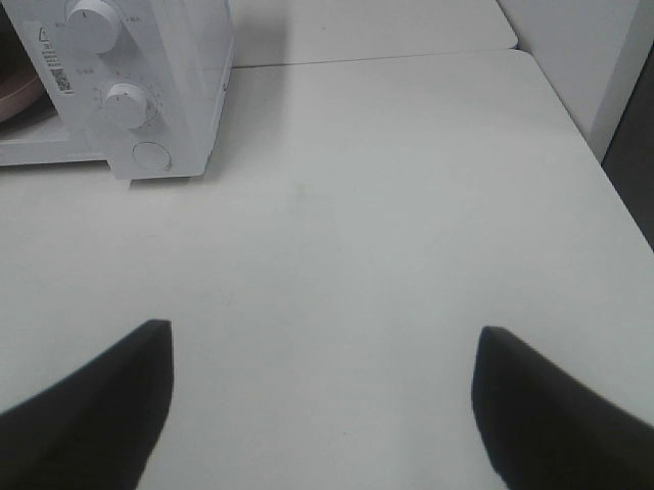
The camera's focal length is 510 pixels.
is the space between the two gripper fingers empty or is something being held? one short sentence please it's empty, nothing is being held.
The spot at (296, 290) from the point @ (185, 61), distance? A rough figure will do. about 237 mm
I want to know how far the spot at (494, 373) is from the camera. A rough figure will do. about 112 mm
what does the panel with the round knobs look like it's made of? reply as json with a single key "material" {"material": "plastic or painted metal"}
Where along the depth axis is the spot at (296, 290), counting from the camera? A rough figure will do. about 434 mm
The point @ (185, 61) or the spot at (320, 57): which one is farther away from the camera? the spot at (320, 57)
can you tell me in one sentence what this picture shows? a mostly bare white surface seen from above, with part of a pale grey appliance with round knobs at the top left and two dark gripper fingers poking in from the bottom.
